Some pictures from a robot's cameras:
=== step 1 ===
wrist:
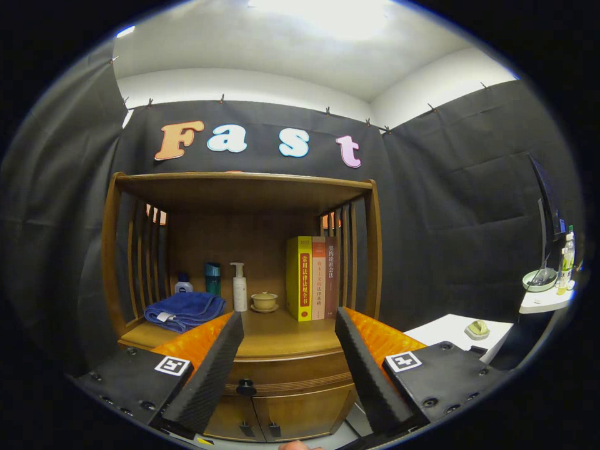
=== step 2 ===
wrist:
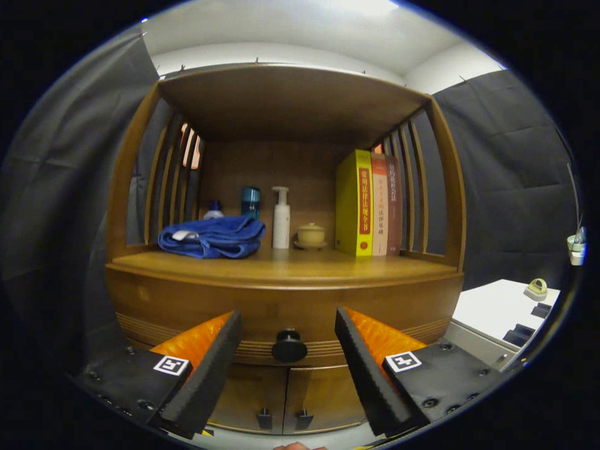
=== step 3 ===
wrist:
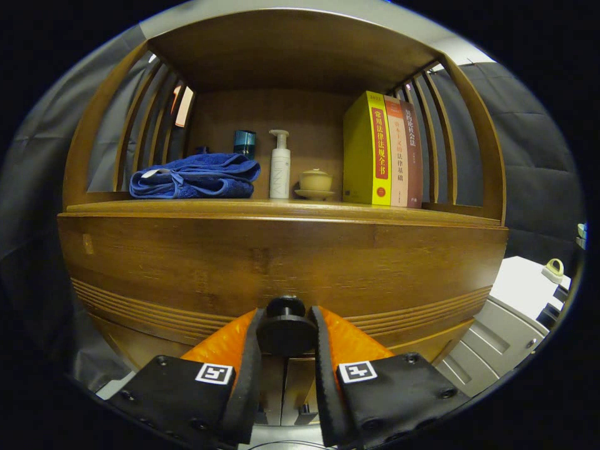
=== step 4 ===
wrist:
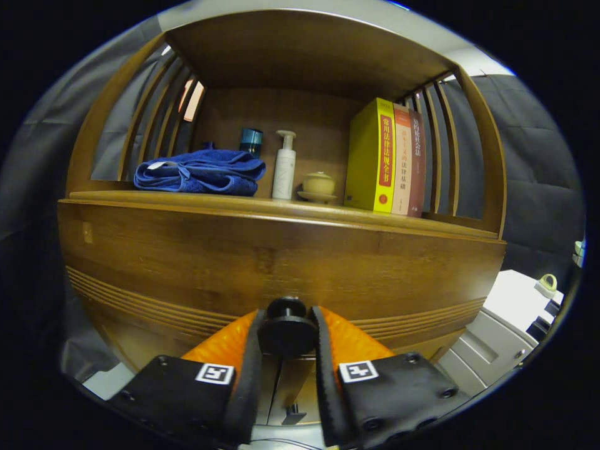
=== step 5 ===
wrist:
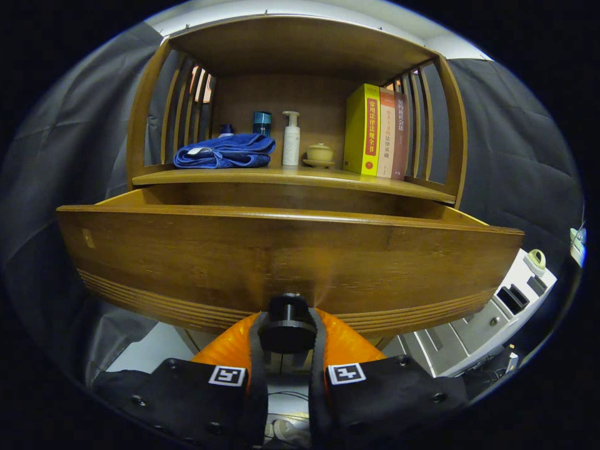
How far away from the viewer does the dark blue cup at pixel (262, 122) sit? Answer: ~52.3 cm
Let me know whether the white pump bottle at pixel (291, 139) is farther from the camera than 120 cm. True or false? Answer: false
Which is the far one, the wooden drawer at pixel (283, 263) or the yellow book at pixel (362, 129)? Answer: the yellow book
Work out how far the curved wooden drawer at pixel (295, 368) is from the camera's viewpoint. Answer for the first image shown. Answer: ~31.9 cm
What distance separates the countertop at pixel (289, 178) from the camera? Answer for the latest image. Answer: ~26.3 cm
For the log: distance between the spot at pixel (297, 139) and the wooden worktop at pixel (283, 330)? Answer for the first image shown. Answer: ~135.5 cm
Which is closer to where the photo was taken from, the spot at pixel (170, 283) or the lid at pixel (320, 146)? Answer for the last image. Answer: the spot at pixel (170, 283)
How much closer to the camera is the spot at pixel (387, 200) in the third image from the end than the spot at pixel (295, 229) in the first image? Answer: 42.7 cm
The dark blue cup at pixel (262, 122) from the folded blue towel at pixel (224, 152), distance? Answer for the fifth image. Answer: ~26.2 cm
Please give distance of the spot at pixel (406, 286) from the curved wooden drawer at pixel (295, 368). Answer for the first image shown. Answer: ~142.1 cm
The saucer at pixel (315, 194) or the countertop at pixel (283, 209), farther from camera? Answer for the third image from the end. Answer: the saucer
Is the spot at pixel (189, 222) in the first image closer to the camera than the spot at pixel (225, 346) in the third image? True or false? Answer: false
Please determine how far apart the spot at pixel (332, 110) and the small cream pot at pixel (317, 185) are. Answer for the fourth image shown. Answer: ~29.9 cm
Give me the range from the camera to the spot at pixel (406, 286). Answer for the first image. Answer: ~142.2 cm
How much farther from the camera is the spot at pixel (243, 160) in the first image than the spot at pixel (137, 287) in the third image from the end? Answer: 102.9 cm
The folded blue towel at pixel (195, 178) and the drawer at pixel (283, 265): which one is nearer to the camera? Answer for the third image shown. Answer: the drawer
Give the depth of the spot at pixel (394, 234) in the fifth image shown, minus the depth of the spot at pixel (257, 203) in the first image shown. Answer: -47.0 cm
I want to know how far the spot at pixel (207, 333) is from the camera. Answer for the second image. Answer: ~10.3 cm
